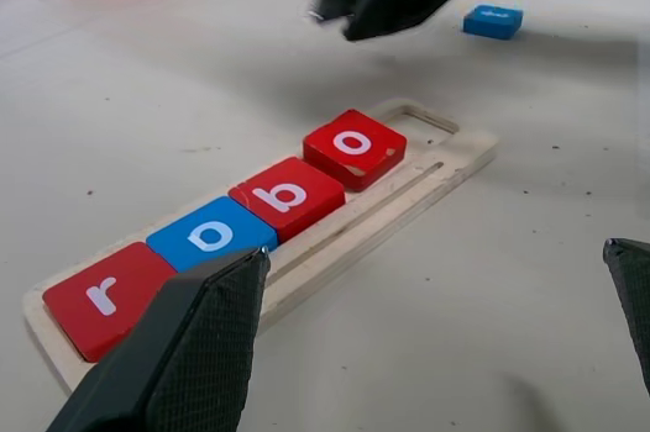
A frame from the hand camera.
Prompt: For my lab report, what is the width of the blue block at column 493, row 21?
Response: 2.2 centimetres

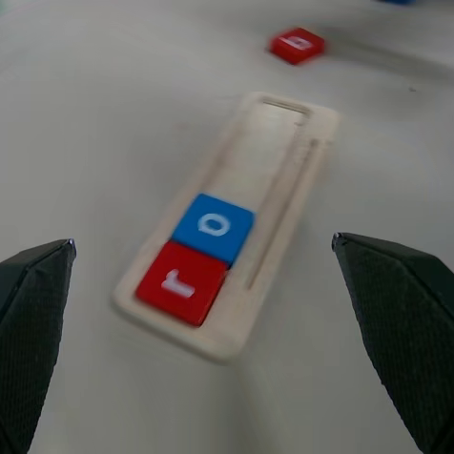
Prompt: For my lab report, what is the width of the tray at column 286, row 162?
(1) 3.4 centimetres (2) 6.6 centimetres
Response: (2) 6.6 centimetres

